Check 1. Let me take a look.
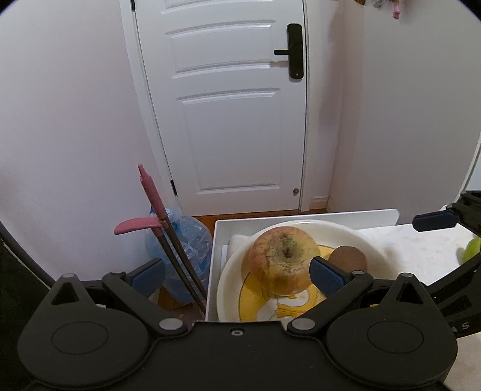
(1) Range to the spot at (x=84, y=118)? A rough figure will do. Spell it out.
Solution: fifty-seven centimetres
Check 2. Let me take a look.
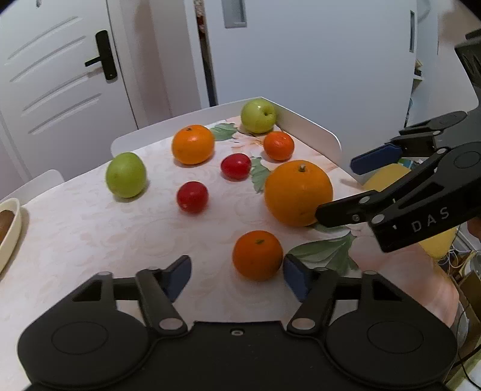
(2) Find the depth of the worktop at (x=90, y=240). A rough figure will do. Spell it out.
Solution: twenty-one centimetres
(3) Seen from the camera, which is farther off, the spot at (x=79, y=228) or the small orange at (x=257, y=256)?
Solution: the spot at (x=79, y=228)
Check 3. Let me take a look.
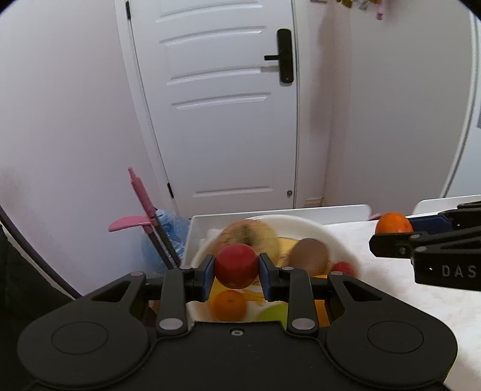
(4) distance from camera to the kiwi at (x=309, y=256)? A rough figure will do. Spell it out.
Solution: twenty-four centimetres
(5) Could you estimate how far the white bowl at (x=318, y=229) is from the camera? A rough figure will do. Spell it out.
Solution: twenty-eight centimetres
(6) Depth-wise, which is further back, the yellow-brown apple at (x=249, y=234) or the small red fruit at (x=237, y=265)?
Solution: the yellow-brown apple
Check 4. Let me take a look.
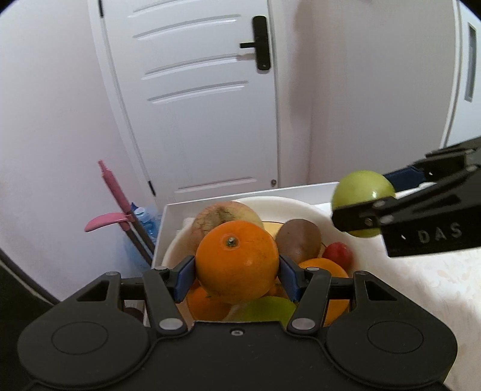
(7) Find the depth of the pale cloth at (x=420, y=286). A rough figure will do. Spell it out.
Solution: nineteen centimetres
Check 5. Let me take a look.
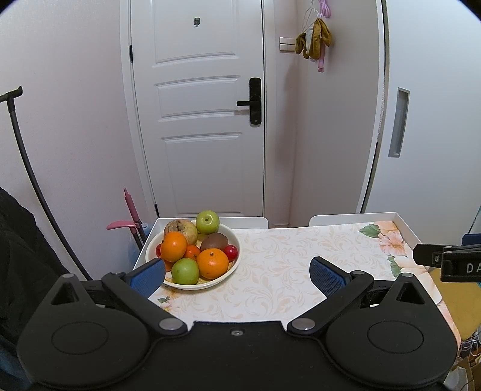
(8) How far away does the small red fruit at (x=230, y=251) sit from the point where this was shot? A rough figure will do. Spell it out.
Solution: forty-four centimetres
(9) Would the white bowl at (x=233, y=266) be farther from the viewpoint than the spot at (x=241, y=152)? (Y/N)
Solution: N
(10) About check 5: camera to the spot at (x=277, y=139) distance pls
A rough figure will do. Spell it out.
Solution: one hundred twenty-nine centimetres
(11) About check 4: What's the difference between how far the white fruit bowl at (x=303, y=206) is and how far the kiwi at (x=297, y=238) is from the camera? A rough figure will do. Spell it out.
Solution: four centimetres
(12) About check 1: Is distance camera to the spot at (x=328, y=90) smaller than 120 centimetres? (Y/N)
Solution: Y
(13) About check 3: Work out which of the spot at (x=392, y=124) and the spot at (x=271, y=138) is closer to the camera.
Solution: the spot at (x=392, y=124)
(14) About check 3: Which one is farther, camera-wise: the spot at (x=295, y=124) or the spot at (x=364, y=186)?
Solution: the spot at (x=295, y=124)
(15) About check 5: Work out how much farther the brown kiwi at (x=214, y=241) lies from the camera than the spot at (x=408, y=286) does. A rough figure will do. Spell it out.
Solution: thirty-eight centimetres
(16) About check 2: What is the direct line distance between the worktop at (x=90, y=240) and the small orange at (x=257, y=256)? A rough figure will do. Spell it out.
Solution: eighteen centimetres
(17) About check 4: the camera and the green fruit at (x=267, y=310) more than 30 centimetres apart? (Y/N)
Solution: N
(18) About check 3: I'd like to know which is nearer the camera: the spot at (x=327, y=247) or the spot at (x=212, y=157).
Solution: the spot at (x=327, y=247)
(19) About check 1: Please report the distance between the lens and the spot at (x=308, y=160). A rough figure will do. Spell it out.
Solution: one hundred nineteen centimetres
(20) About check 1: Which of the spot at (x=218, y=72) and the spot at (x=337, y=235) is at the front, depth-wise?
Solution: the spot at (x=337, y=235)
